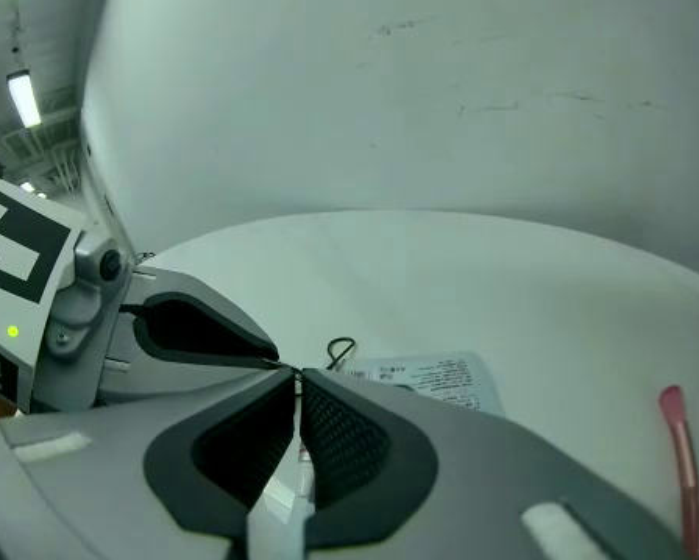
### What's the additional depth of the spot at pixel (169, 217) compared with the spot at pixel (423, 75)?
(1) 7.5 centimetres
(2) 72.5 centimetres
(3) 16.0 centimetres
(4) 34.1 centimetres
(2) 72.5 centimetres

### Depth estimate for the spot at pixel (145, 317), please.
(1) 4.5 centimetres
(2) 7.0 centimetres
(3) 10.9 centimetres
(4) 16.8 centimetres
(3) 10.9 centimetres

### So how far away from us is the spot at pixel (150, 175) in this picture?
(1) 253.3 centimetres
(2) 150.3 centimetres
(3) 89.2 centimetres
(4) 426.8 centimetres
(3) 89.2 centimetres

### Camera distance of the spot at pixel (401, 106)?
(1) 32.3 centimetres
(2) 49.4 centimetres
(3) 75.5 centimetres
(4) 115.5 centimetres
(1) 32.3 centimetres

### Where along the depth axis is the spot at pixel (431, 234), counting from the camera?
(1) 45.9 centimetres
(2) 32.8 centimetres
(2) 32.8 centimetres

